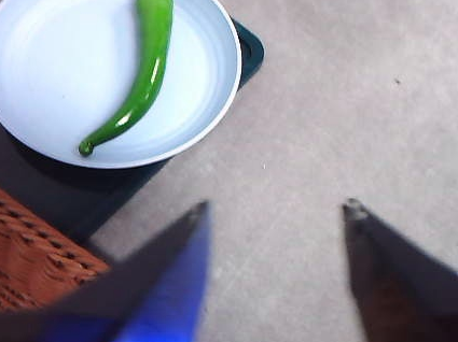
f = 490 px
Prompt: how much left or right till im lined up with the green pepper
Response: Left: 107 mm

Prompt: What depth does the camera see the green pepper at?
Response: 423 mm

